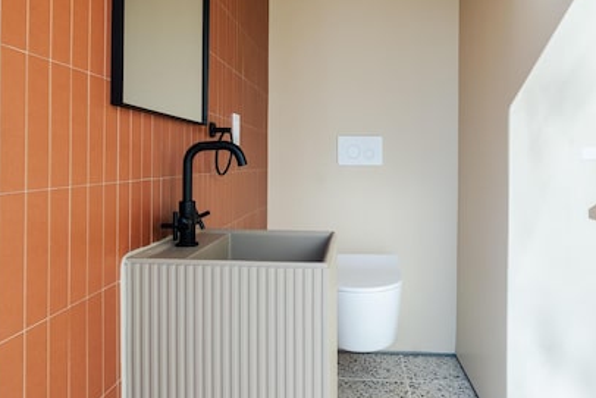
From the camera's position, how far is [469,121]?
7.97 feet

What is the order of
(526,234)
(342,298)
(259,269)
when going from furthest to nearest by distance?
(342,298), (526,234), (259,269)

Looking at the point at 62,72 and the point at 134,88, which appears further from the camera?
the point at 134,88

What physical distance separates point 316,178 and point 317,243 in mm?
1349

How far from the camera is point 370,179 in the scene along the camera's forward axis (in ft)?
8.98

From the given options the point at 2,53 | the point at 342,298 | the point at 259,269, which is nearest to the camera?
the point at 2,53

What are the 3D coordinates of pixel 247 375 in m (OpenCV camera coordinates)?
(-0.10, 0.36, 1.04)

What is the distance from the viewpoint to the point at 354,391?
231 cm

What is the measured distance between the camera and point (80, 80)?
3.03 feet

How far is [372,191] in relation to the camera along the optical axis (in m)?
2.74

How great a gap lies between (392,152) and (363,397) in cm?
125

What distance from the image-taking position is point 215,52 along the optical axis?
1733mm

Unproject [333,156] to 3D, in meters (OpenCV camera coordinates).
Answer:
(0.20, -0.23, 2.76)

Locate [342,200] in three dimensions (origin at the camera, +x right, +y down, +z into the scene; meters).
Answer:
(0.25, 0.01, 2.76)

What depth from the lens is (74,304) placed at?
907 mm

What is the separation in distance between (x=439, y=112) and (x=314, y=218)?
88 centimetres

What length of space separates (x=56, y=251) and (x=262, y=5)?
6.61ft

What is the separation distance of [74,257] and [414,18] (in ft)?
7.54

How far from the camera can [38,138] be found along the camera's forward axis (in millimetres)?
812

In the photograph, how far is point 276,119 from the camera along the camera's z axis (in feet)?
9.18

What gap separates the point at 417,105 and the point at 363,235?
29.9 inches

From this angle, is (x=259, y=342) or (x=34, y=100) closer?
(x=34, y=100)

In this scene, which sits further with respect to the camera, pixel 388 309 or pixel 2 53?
pixel 388 309
